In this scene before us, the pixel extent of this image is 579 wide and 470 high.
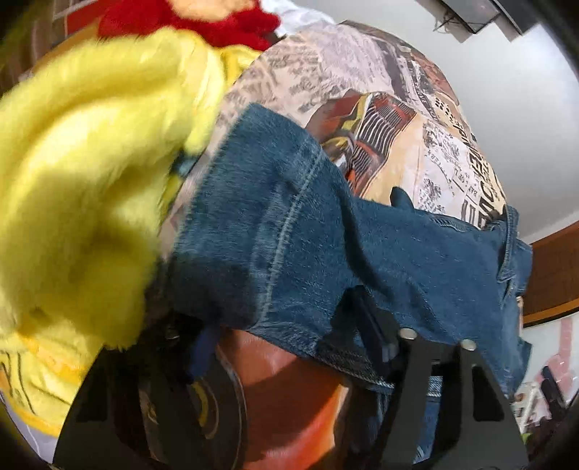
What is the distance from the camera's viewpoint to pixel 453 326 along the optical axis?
0.131 metres

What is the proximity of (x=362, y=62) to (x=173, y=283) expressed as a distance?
1.318 ft

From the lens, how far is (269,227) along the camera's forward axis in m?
0.092

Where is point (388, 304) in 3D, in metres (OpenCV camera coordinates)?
(0.061, 0.045, 0.125)

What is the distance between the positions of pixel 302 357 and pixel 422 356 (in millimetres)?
62

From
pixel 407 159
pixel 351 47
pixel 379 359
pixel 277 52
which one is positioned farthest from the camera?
pixel 351 47

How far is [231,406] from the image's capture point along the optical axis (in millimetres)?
87

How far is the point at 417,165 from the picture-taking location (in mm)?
221

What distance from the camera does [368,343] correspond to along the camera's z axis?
3.16 inches

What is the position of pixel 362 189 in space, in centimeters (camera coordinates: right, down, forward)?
(6.5, -3.9, 19.1)

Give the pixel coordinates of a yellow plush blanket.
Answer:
(91, 162)

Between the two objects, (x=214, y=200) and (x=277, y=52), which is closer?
(x=214, y=200)

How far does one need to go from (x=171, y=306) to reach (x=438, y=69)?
2.593 feet

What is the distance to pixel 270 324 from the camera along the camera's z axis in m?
0.094

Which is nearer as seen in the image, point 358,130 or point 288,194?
point 288,194

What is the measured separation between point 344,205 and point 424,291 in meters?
0.090

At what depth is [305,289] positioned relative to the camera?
3.99 inches

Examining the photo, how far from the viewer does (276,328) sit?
95mm
